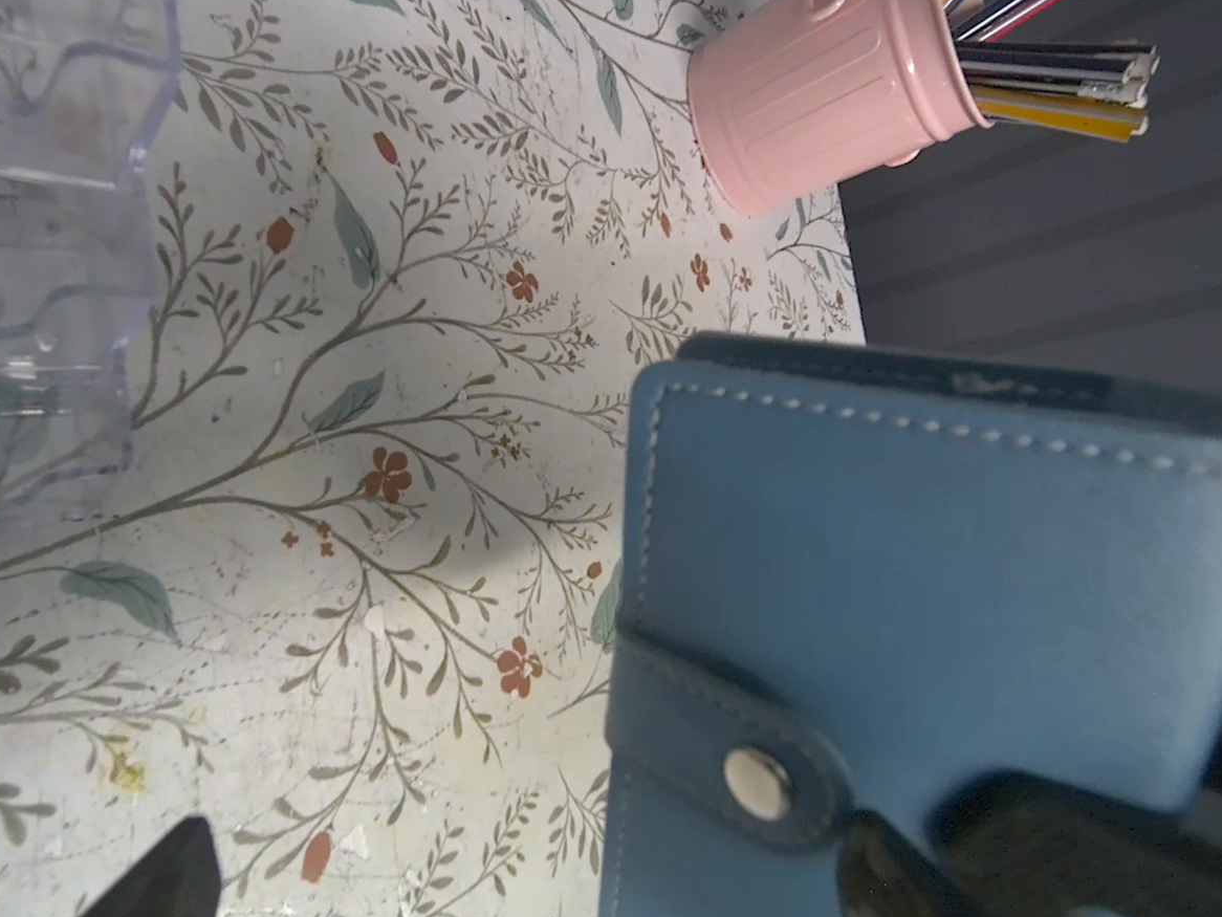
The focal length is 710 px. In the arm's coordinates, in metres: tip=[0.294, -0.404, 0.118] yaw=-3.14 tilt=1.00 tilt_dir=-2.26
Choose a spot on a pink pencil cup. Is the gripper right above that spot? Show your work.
Pink pencil cup: pixel (828, 89)
Going straight down, the gripper lands at: (209, 765)
Error right in the picture ≈ 0.217 m
Error up in the picture ≈ 0.250 m
Picture right, in the arm's axes = (cos(yaw), sin(yaw)) = (cos(-3.14), sin(-3.14)) = (-1.000, -0.002)
Picture up, in the arm's axes = (-sin(yaw), cos(yaw)) = (0.002, -1.000)
Move = error right × picture right + error up × picture up = 0.217 × (-1.000, -0.002) + 0.250 × (0.002, -1.000) = (-0.216, -0.250) m
Target = tip + move = (0.294, -0.404) + (-0.216, -0.250) = (0.078, -0.654) m
Distance to move = √((-0.216)² + (-0.250)²) = 0.330 m
Lined up (within 0.02 m)? 0.330 ≥ 0.02, so no
